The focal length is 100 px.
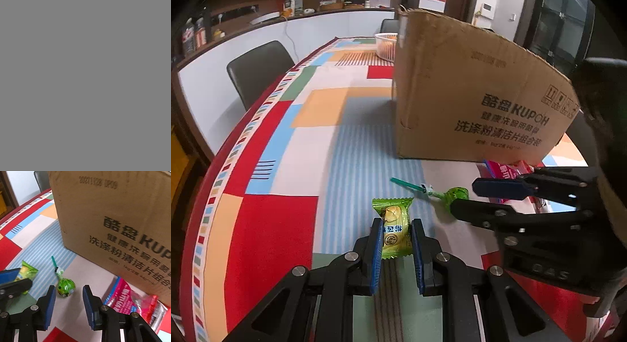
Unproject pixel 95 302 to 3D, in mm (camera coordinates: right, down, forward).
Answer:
(10, 41, 88)

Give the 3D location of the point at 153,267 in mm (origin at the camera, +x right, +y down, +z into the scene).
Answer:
(75, 11, 95)

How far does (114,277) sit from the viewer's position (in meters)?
0.16

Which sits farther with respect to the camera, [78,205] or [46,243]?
[46,243]

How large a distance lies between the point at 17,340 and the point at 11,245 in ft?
0.64

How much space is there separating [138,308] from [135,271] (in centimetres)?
4.6

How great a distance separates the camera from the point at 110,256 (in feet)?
0.42

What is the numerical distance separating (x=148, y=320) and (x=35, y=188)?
112.8cm

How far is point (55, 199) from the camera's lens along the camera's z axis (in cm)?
10.4

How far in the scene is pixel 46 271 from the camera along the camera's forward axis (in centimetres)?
16.0

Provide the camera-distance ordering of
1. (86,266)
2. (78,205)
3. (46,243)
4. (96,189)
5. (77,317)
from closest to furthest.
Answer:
(96,189)
(78,205)
(77,317)
(86,266)
(46,243)

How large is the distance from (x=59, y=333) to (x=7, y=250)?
20.0 cm

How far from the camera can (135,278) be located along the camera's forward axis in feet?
0.42

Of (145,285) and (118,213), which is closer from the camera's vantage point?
(118,213)

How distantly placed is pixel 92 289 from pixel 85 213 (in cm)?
10.2

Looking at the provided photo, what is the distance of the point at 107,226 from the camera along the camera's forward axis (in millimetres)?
96

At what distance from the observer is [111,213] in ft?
0.27

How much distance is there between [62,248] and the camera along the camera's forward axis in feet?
0.62

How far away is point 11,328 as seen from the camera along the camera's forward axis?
0.165 feet

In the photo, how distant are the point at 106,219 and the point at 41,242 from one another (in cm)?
15.1

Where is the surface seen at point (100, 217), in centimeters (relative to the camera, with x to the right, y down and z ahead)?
(1.5, -3.6, 9.3)

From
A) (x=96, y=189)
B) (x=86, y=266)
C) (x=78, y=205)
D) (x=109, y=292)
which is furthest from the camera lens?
(x=86, y=266)

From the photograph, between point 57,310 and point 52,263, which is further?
point 52,263
